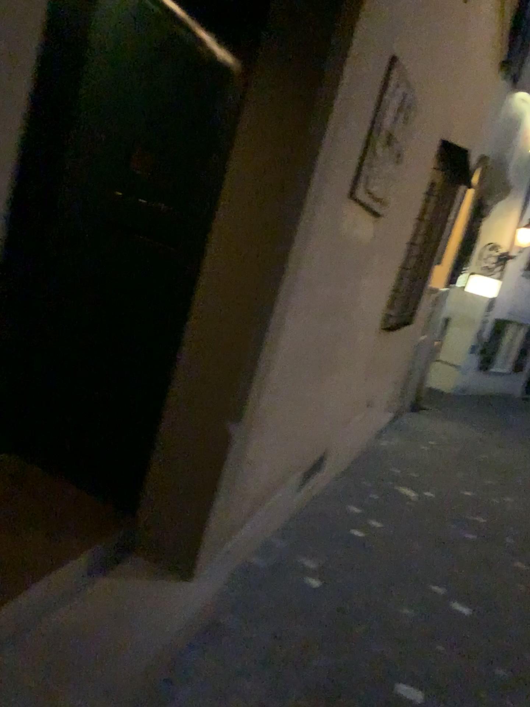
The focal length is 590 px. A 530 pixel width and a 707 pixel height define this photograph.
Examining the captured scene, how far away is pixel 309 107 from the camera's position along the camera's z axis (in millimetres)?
1923

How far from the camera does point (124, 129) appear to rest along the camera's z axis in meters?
2.14

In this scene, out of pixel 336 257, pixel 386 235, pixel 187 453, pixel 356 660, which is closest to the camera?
pixel 187 453

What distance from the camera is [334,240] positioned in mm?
2738

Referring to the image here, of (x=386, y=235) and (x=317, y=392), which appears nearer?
(x=317, y=392)

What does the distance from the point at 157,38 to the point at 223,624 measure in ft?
7.26

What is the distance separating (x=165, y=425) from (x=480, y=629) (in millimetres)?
2248

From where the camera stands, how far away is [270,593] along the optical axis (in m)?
2.72

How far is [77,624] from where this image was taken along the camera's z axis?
1863mm

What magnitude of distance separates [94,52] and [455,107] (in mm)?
3251

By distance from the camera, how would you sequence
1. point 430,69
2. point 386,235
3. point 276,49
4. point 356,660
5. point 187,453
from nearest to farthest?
point 276,49 → point 187,453 → point 356,660 → point 430,69 → point 386,235

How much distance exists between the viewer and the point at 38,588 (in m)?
1.96

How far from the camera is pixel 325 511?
13.9 ft

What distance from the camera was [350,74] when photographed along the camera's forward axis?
7.00ft

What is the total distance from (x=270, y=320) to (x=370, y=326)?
2440 millimetres

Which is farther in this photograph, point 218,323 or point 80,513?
point 80,513

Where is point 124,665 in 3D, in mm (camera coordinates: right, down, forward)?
(-423, 967, 1779)

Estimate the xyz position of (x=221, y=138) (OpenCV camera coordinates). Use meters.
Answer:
(-0.15, -0.71, 2.02)

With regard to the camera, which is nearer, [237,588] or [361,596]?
[237,588]

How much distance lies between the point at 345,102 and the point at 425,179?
280 cm

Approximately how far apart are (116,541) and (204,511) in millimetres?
371

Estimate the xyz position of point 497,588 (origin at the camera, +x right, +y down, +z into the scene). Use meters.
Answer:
(1.58, 1.64, 3.99)

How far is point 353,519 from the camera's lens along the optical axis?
170 inches
